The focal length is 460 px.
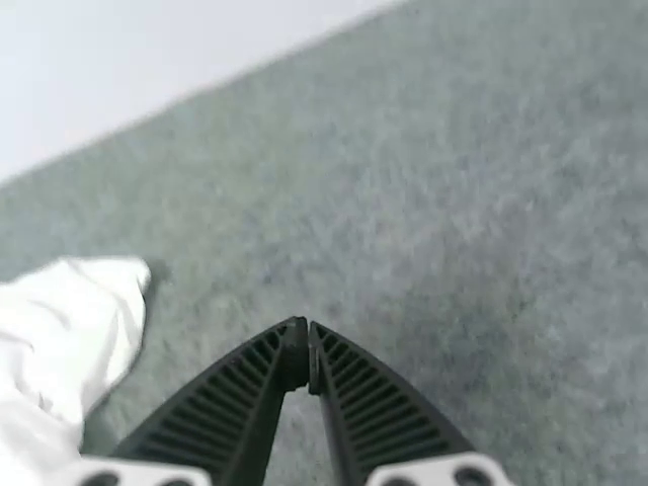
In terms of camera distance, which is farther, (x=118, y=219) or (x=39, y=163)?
(x=39, y=163)

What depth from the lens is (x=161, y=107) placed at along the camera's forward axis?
1.376ft

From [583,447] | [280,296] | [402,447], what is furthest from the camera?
[280,296]

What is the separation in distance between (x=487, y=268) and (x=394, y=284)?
5.2cm

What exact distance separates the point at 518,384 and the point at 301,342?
5.58 inches

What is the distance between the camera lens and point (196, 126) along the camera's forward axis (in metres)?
0.39

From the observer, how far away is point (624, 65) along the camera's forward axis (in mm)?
329

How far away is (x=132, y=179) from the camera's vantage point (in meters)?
0.36

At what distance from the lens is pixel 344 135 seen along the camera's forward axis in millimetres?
344

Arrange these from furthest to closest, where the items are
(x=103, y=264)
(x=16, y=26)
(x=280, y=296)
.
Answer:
(x=16, y=26) → (x=103, y=264) → (x=280, y=296)

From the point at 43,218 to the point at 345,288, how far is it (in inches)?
10.03

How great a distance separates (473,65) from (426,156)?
10.6 cm

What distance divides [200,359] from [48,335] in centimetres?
10.4

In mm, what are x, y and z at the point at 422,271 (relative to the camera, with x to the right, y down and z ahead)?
(51, 16, 261)

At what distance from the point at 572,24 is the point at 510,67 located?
0.07 m

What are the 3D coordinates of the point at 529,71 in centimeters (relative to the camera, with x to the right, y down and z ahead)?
(14.7, -13.0, 34.6)

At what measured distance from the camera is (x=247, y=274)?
0.28 metres

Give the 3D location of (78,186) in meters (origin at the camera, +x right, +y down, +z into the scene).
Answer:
(-0.207, -0.046, 0.371)

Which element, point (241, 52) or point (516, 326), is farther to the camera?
point (241, 52)

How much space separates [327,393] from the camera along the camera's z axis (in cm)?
10.3

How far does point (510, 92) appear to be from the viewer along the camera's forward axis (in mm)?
335

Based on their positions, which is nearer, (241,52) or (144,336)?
(144,336)

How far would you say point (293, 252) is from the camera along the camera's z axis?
0.29 m
